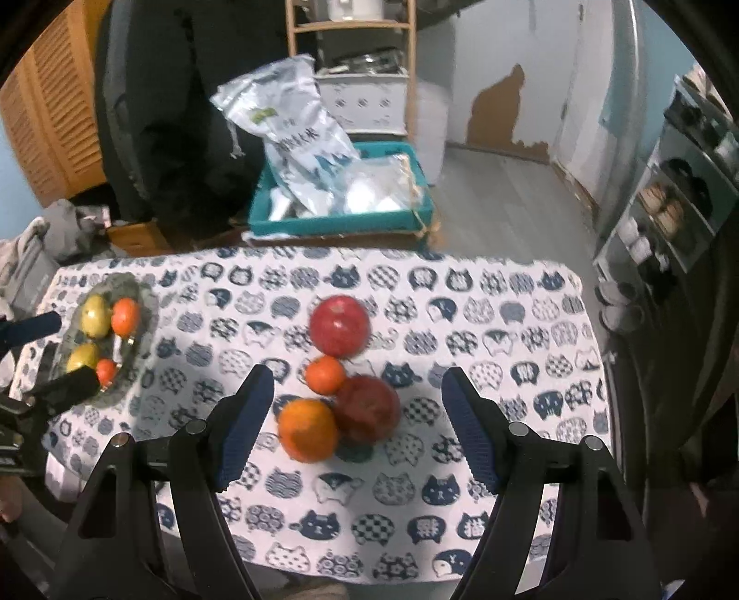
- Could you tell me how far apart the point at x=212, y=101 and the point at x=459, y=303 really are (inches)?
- 21.6 in.
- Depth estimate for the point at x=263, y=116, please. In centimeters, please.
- 42.2 cm.
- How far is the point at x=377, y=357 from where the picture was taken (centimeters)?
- 33.5 cm.
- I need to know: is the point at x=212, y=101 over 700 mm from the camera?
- No.
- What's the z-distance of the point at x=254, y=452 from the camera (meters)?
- 0.265 m.
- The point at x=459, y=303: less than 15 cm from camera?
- No.
